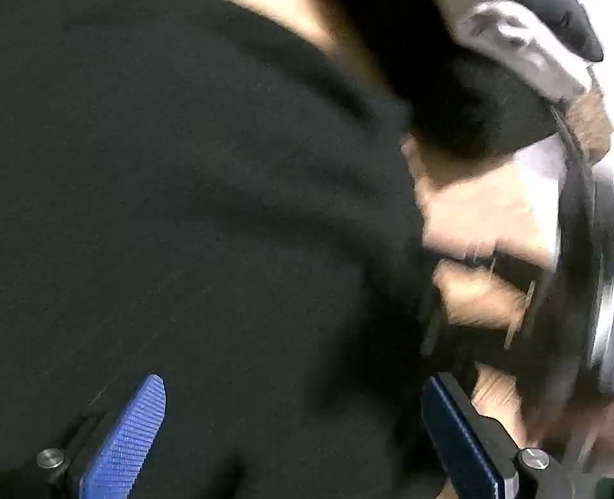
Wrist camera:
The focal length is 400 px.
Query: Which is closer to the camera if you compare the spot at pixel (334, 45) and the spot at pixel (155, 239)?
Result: the spot at pixel (155, 239)
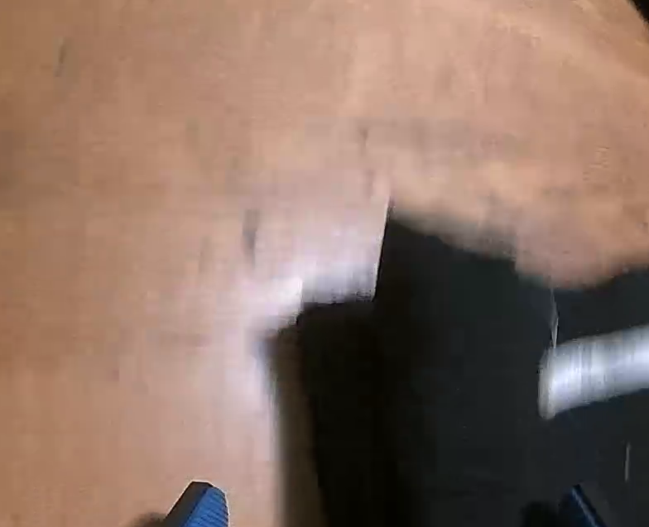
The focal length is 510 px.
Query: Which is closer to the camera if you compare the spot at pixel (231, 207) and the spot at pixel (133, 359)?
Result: the spot at pixel (133, 359)
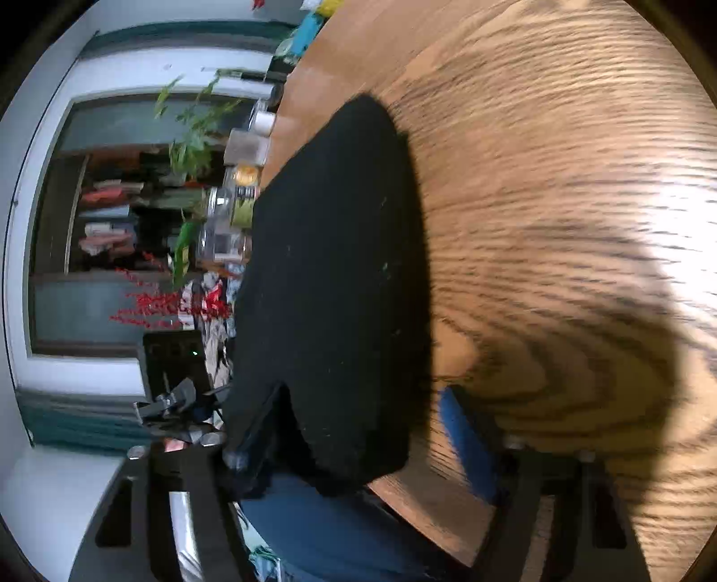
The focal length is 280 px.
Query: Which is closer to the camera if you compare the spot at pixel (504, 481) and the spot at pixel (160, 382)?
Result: the spot at pixel (504, 481)
